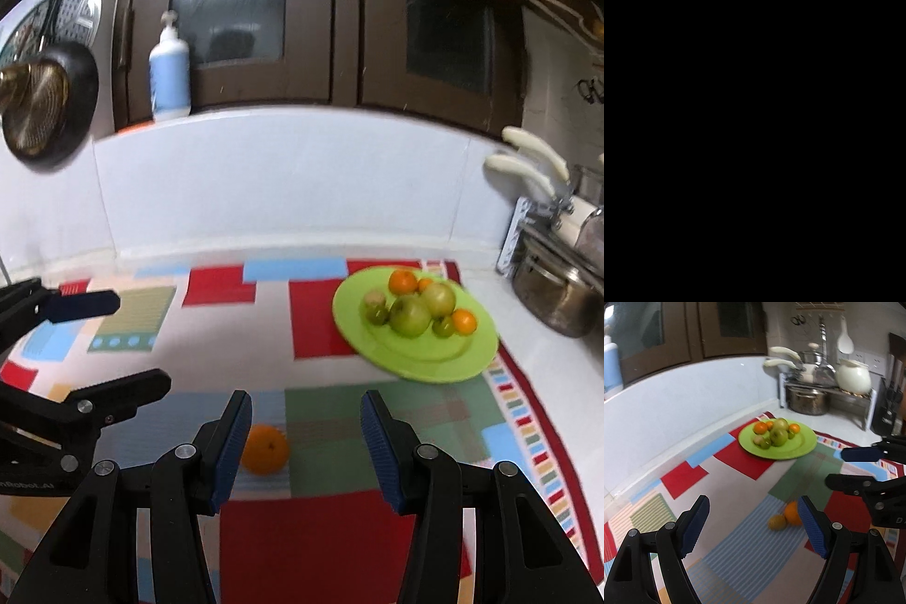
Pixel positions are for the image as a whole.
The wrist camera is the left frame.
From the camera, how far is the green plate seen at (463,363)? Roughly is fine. roughly 11 inches
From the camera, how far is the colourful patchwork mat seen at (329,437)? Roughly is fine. roughly 9 inches
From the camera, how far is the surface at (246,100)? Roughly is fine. roughly 14 inches
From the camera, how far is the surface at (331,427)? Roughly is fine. roughly 9 inches
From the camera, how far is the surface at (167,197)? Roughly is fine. roughly 15 inches
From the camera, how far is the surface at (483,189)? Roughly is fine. roughly 16 inches
